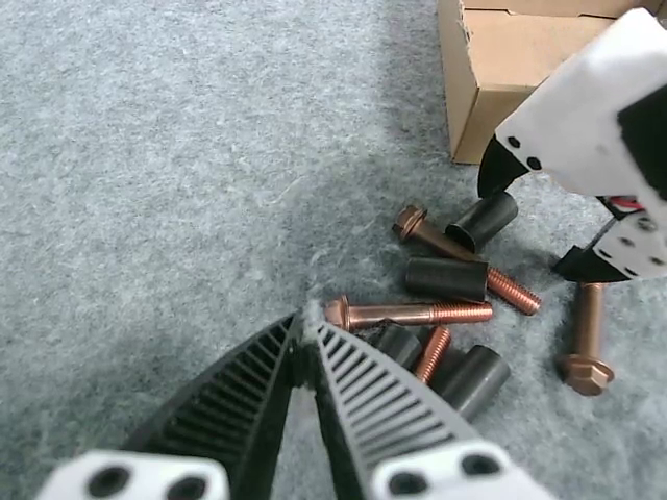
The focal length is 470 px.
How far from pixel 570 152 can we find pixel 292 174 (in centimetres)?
14.2

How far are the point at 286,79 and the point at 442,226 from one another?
0.141 metres

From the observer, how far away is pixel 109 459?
0.070 m

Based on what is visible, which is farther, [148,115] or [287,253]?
[148,115]

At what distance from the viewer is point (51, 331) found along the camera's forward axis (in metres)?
0.200

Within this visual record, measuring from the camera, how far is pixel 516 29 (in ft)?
1.066

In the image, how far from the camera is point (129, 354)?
195 millimetres

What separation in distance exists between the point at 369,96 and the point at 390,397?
0.231 m

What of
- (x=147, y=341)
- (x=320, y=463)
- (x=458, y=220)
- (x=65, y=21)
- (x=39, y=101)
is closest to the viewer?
(x=320, y=463)

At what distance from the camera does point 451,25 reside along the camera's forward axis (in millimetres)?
275

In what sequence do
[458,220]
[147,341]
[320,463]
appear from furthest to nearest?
[458,220]
[147,341]
[320,463]

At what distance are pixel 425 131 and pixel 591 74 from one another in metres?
0.152

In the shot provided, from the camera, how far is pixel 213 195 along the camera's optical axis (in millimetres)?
243

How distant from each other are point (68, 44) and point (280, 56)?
14.2 cm

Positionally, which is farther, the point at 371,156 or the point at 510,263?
the point at 371,156

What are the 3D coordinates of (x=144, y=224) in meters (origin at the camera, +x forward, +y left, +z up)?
(0.232, 0.094, 0.012)

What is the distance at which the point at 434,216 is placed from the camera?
0.239 meters

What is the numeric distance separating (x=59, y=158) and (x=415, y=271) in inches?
7.84

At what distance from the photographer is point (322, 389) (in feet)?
0.337

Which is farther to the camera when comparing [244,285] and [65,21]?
[65,21]

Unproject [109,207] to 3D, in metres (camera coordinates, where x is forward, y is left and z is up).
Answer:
(0.237, 0.113, 0.021)

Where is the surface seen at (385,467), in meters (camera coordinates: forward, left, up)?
(0.072, -0.008, -0.033)

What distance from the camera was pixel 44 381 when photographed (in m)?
0.189
